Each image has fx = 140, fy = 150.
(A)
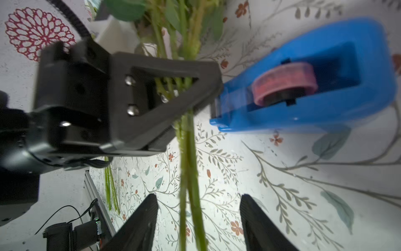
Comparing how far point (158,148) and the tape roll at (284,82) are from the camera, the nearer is the tape roll at (284,82).
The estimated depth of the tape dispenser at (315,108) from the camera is 3 in.
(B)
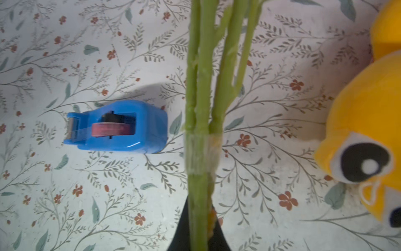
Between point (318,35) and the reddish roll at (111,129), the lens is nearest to the reddish roll at (111,129).
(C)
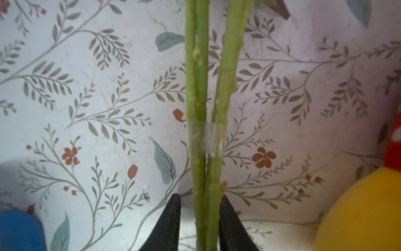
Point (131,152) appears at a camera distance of 4 in.
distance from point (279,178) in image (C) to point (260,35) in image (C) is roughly 4 in
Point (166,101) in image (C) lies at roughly 4 in from the camera.
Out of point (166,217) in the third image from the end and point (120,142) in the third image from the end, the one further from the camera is point (166,217) in the third image from the end.
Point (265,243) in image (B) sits 6 in from the camera.
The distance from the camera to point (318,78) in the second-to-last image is 7 in.
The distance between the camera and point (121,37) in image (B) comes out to 9 in.
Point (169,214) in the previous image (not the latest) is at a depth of 7 in.
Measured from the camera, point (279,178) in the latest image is 4 in away.
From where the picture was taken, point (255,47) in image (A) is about 6 in away.
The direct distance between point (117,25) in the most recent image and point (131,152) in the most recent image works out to 3 in.
